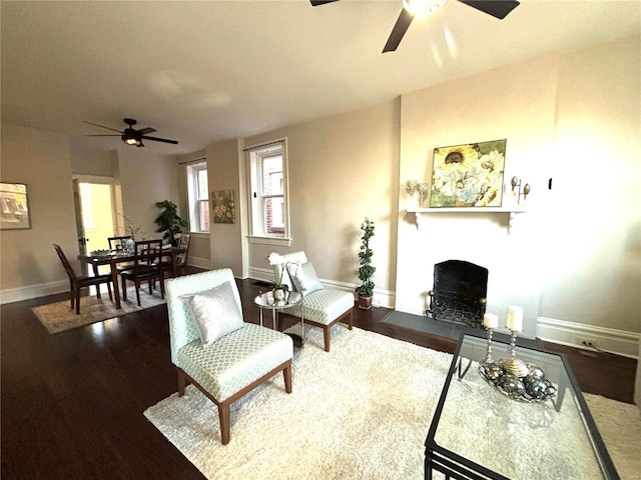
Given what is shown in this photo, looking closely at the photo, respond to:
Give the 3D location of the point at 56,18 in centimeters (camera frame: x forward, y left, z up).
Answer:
(185, 190, 160)

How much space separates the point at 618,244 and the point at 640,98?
1.25 meters

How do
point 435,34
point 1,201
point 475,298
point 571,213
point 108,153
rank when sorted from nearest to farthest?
point 435,34
point 571,213
point 475,298
point 1,201
point 108,153

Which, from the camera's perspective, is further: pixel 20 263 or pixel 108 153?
pixel 108 153

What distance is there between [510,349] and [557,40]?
2606 mm

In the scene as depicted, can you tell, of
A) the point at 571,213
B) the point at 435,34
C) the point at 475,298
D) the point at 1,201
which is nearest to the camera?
the point at 435,34

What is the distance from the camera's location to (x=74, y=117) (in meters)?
3.77

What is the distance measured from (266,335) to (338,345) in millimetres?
1005

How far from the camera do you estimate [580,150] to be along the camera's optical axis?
243cm

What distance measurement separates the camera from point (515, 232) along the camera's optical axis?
2.70 m

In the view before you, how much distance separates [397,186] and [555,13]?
1.94m

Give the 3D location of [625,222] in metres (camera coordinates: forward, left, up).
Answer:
(2.30, -2.73, 0.16)

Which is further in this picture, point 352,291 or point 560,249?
point 352,291

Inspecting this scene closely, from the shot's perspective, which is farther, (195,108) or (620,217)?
(195,108)

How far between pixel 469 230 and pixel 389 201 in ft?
3.41

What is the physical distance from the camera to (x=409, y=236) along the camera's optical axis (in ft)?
10.9

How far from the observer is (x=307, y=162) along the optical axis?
13.8ft

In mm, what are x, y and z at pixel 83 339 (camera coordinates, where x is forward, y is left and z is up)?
(2801, 2576, -1084)

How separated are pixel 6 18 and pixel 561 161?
472 centimetres

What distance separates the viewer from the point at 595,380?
2.07 m

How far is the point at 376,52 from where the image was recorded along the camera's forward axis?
2.33 meters

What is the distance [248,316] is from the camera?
335cm

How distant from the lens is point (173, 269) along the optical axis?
169 inches
